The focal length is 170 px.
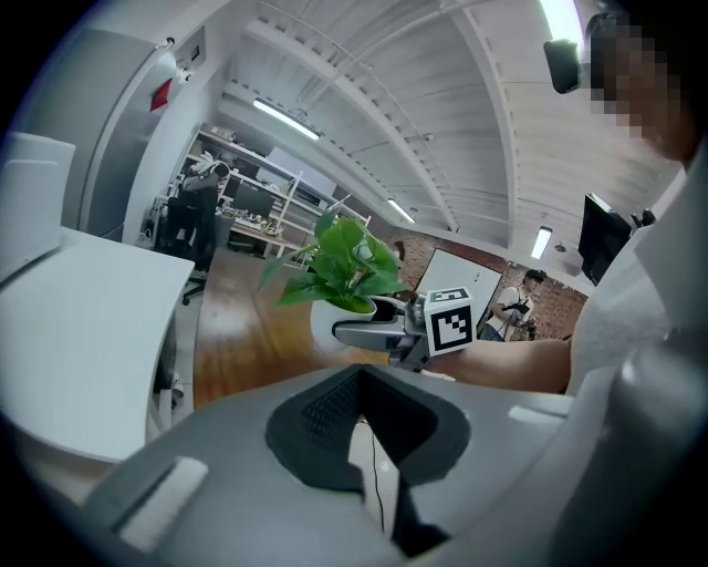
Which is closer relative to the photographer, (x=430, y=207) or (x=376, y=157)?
(x=376, y=157)

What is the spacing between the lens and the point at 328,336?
0.217 meters

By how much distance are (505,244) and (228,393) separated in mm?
4908

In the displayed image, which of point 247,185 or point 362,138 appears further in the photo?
point 362,138

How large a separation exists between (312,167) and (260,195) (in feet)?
6.509

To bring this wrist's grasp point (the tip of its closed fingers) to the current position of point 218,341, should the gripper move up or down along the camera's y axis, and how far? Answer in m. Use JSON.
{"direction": "down", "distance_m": 0.061}

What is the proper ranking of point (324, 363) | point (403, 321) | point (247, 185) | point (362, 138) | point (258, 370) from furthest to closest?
point (362, 138) → point (247, 185) → point (324, 363) → point (258, 370) → point (403, 321)

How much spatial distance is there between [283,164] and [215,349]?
15.502 feet

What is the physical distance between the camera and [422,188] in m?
3.282

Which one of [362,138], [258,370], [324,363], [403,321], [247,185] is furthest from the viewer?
[362,138]

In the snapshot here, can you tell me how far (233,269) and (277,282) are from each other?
0.203 m

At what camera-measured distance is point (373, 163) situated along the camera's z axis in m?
3.140

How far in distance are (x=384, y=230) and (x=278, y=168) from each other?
4007 mm

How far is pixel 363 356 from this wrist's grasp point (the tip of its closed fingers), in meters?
0.441

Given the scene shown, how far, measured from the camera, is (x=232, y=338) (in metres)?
0.310

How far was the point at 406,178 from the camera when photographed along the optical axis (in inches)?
125.50

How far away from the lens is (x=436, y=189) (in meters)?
2.920

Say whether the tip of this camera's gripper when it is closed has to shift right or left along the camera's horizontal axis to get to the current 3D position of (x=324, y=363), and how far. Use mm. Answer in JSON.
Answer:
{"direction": "left", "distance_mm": 93}

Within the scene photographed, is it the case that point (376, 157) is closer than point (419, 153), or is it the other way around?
point (419, 153)

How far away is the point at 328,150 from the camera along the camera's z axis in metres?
2.918

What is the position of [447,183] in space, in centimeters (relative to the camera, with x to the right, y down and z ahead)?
(164.5, -188.6, 261.2)

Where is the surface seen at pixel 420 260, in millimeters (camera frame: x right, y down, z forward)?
(1801, -708, 4635)

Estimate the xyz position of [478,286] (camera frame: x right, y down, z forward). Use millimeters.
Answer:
(1899, 13, 2332)

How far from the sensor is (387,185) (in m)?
3.890

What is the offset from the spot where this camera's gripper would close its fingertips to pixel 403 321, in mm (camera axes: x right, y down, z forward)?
(54, -4, 113)

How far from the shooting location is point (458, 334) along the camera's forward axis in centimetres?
18.4

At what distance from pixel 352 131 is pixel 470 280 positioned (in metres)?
3.239
